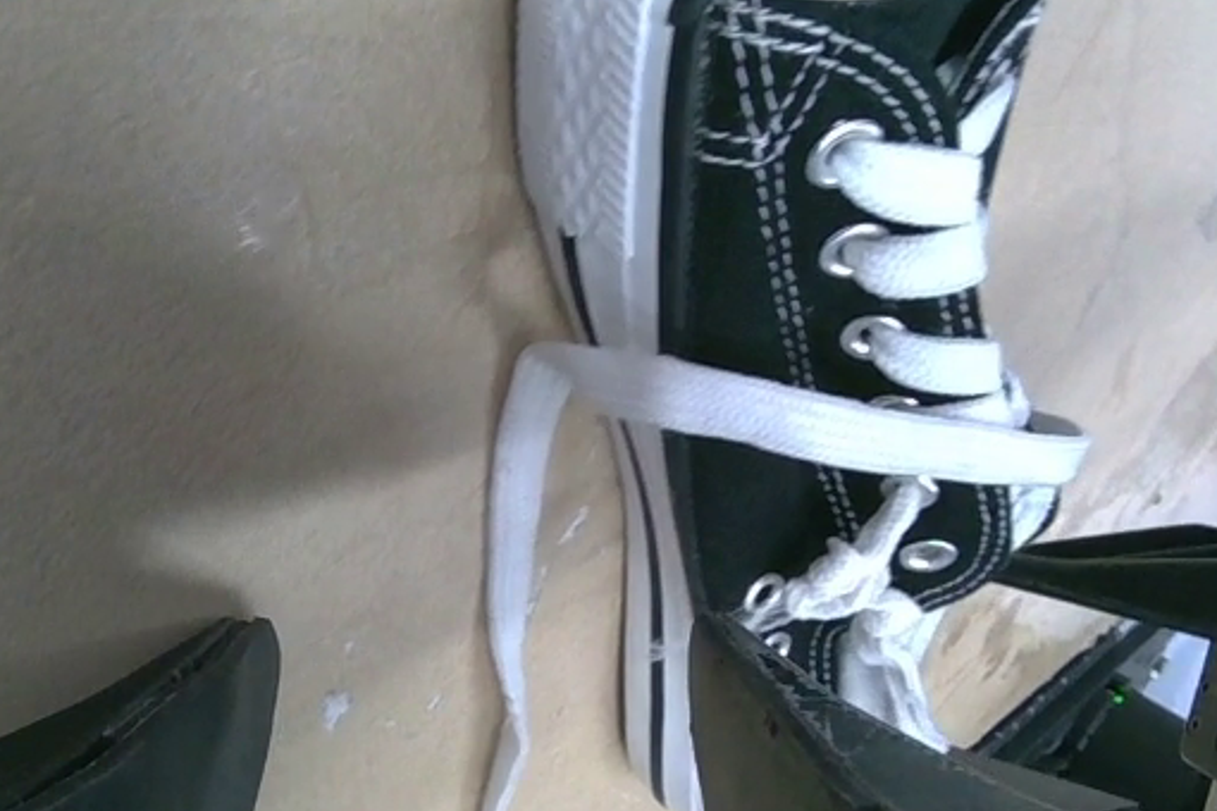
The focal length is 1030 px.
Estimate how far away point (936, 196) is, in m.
0.129
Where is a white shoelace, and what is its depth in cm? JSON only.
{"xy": [958, 442], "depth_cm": 15.1}
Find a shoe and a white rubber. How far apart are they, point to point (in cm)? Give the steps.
Shoe: pixel (776, 27), depth ≈ 11.3 cm
White rubber: pixel (600, 182), depth ≈ 13.0 cm
Offset in the image plane ≈ 2.2 cm
Depth offset = 13.0 − 11.3 = 1.7 cm
Distance = √(offset in the image plane² + depth offset²) = √(2.2² + 1.7²) = 2.8 cm
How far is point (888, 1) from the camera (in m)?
0.114
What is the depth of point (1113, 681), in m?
0.548
